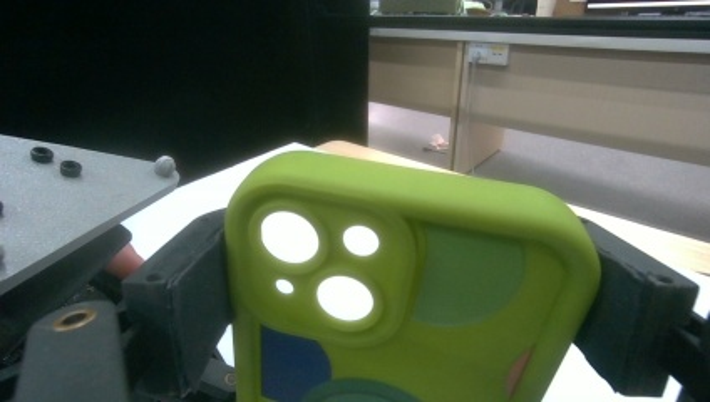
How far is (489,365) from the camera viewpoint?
0.081m

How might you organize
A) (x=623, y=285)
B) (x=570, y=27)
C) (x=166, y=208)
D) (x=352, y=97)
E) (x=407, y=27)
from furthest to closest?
(x=352, y=97) > (x=407, y=27) > (x=570, y=27) > (x=166, y=208) > (x=623, y=285)

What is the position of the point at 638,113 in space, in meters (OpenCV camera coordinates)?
(1.021, -0.318, 1.299)

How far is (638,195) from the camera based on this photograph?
5.639 feet

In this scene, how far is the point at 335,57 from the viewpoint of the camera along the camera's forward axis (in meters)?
1.422

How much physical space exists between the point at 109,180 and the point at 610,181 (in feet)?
7.242

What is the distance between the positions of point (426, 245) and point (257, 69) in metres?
1.342

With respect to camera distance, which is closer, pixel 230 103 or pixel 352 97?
pixel 230 103

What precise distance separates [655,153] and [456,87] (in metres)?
0.804

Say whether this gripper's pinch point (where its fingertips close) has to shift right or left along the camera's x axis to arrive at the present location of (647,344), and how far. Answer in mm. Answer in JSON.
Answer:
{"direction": "right", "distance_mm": 46}

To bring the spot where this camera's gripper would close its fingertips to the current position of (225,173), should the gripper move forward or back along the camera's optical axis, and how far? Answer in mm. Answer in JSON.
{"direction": "forward", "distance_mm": 408}

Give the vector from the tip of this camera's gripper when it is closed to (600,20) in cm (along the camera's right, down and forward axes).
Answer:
(57.9, -43.9, 75.3)

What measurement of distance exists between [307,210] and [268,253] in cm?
1.4

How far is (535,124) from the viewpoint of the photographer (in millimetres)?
1545

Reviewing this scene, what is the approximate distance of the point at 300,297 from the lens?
0.083 meters

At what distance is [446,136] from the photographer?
2406mm

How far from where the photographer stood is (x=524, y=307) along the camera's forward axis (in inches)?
2.98

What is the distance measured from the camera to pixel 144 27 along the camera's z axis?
37.81 inches

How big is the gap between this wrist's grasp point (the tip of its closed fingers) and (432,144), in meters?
2.294

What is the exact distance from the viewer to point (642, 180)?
72.10 inches

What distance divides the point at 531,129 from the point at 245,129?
46.57 inches

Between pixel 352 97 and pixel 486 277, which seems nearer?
pixel 486 277

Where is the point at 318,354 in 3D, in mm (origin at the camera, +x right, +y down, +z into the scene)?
(-9, 37, 87)

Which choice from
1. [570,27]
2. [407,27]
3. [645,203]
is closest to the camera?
[570,27]

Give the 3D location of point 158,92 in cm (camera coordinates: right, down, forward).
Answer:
(-55.8, -30.7, 102.5)
